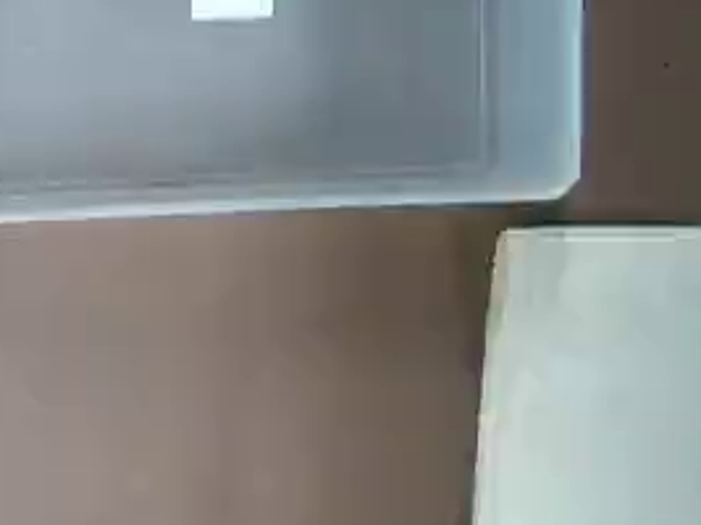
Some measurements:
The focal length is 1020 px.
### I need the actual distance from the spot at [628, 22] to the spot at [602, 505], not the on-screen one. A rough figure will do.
about 28 cm

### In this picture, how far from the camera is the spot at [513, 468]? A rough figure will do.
about 62 cm

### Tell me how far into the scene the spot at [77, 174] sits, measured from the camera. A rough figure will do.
about 57 cm

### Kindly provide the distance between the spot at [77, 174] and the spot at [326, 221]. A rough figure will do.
about 15 cm

